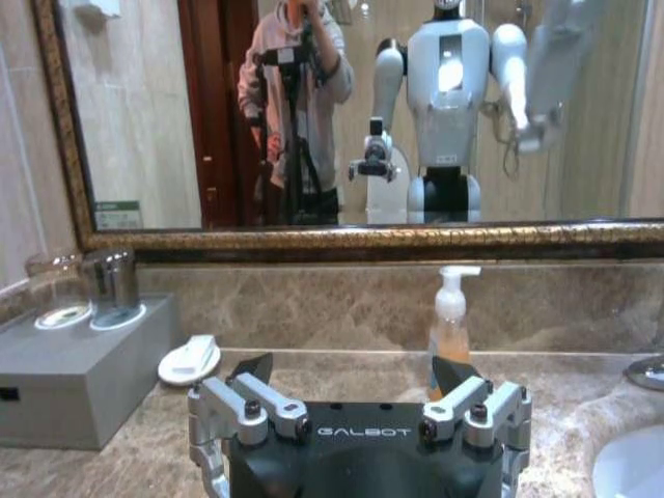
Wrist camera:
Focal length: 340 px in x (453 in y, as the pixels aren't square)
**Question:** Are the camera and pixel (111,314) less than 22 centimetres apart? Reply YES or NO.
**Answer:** NO

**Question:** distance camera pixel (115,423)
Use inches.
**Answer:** I'd say 16.3 inches.

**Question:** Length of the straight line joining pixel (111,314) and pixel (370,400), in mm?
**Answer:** Around 382 millimetres.

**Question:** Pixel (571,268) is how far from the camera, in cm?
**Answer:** Maybe 47.2 centimetres.

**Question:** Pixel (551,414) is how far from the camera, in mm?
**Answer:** 402 millimetres, roughly.

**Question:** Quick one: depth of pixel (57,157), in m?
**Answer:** I'd say 0.532 metres.

